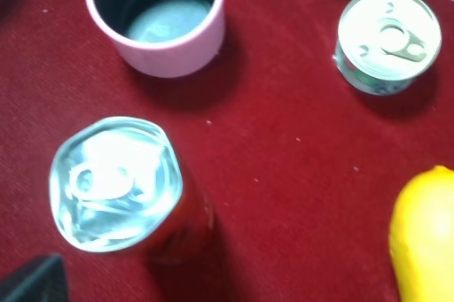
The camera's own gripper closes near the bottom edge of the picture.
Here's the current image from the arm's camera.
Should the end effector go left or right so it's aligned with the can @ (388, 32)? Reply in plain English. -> Right!
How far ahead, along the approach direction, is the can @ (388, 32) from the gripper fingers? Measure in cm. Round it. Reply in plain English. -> Something like 26 cm.
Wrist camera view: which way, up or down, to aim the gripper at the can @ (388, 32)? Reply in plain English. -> That's a move up.
